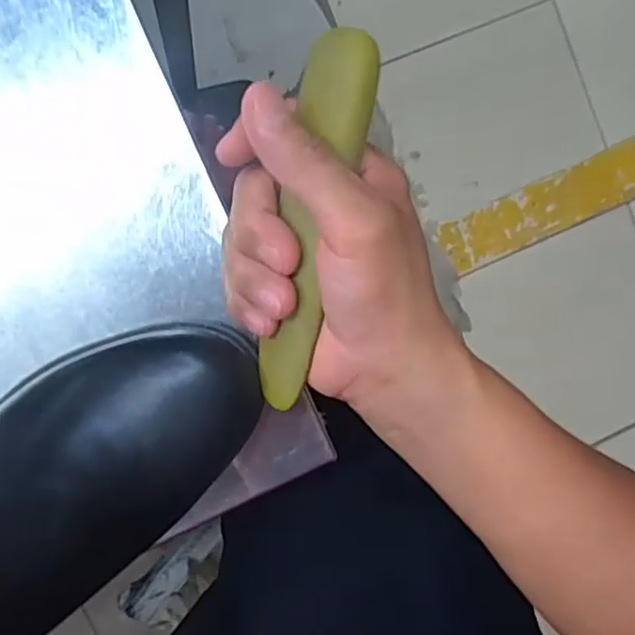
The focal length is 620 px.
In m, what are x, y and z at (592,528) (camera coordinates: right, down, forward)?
(0.126, 0.096, 0.283)

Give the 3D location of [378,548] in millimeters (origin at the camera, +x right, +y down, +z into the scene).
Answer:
(46, 175, 470)

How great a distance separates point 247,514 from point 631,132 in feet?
3.432

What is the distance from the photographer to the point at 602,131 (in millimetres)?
1148

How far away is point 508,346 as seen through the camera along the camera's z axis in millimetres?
1186

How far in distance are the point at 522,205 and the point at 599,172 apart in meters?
0.162

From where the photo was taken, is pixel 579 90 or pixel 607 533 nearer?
pixel 607 533

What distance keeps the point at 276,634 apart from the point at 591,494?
0.265 metres

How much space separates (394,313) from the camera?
241mm

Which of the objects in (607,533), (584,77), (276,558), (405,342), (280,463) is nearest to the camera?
(405,342)

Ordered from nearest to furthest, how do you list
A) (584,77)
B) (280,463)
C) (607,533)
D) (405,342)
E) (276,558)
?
(405,342)
(607,533)
(280,463)
(276,558)
(584,77)

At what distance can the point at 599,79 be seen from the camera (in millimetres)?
1125

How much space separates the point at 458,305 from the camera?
1113mm

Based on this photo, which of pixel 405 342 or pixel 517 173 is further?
pixel 517 173

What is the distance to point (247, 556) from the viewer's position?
1.497ft

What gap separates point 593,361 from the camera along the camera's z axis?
47.29 inches

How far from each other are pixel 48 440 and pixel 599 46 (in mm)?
1177

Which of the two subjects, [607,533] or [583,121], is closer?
[607,533]

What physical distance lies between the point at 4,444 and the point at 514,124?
1.097 metres

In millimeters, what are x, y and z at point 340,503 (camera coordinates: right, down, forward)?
(18, 144, 478)

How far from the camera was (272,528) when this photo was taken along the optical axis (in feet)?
1.531

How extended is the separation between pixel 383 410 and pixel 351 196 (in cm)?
9.8

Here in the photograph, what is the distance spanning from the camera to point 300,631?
0.445m
